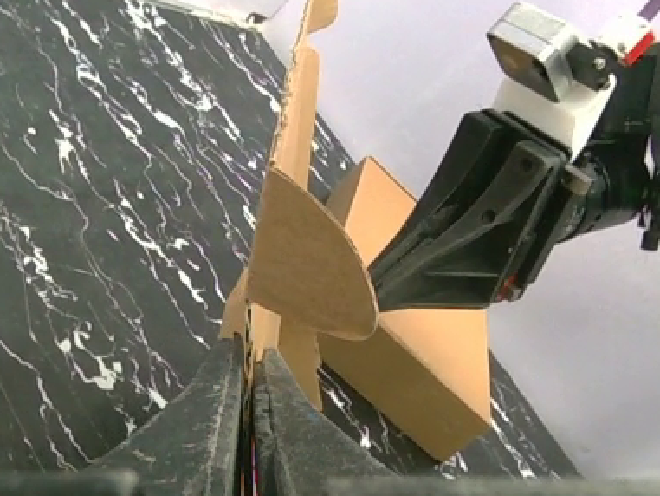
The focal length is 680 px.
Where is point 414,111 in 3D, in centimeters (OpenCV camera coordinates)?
(10.6, -17.3, 89.3)

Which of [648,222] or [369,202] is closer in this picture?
[648,222]

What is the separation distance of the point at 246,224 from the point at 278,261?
47.7 cm

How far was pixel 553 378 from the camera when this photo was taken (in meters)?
0.841

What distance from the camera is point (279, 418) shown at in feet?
0.322

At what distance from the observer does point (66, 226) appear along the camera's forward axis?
16.95 inches

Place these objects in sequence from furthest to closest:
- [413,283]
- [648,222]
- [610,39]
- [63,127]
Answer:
[63,127] > [648,222] > [413,283] > [610,39]

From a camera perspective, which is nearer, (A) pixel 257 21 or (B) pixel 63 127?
(B) pixel 63 127

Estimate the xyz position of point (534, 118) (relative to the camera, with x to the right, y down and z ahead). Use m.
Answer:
(0.111, -0.070, 0.389)

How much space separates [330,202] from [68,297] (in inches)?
14.50

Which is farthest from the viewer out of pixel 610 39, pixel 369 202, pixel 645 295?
pixel 645 295

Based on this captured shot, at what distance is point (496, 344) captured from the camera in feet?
2.840

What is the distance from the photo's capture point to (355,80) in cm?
92.7

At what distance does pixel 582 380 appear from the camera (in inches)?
32.53

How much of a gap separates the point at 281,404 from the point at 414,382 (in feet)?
1.485

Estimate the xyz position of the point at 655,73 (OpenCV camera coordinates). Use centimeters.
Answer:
(18.7, -10.0, 41.5)

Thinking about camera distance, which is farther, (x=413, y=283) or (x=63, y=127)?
(x=63, y=127)

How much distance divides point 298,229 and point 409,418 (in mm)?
468

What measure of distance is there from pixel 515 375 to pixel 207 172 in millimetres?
467

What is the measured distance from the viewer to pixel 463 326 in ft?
2.075

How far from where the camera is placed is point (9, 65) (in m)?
0.491

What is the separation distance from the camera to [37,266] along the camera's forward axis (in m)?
0.391

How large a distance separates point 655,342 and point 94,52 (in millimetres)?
664
